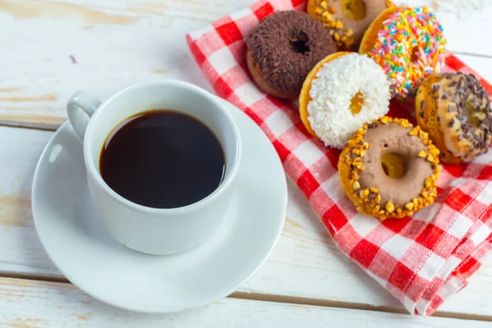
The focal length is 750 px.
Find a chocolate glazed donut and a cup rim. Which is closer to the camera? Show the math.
Chocolate glazed donut: pixel (286, 52), depth ≈ 50.5 cm
Cup rim: pixel (165, 211), depth ≈ 37.2 cm
Compare the depths: 37.2 < 50.5
Closer: cup rim
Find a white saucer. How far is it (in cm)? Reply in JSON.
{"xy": [157, 271], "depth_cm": 40.8}
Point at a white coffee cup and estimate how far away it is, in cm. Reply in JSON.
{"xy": [140, 216], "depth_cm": 37.6}
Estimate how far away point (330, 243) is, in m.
0.468
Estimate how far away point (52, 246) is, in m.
0.404
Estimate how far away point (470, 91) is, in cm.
49.4
